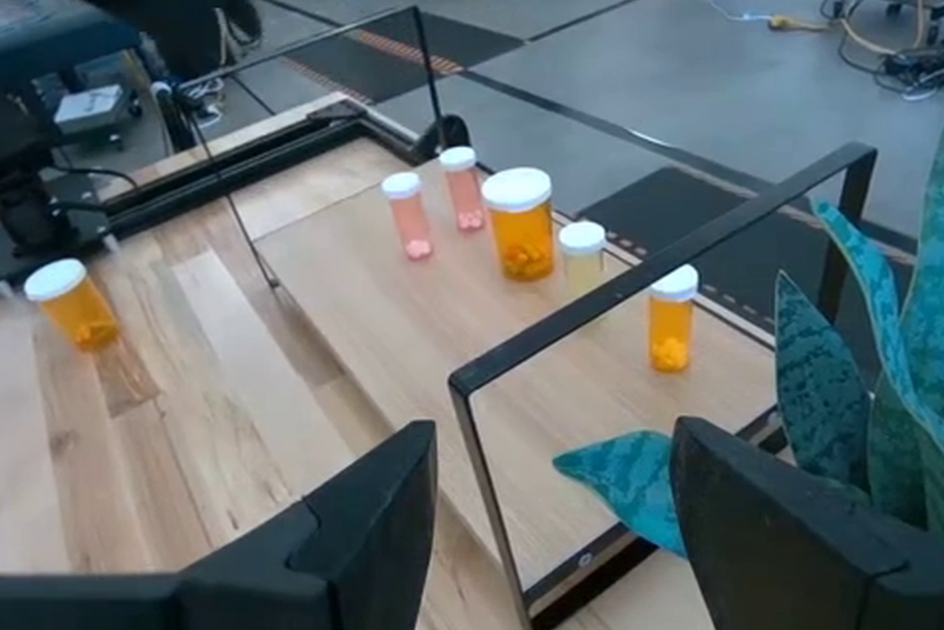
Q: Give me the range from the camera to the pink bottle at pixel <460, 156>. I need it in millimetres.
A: 480 mm
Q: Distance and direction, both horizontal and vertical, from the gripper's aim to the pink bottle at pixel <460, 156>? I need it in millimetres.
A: Left 39 mm and up 13 mm
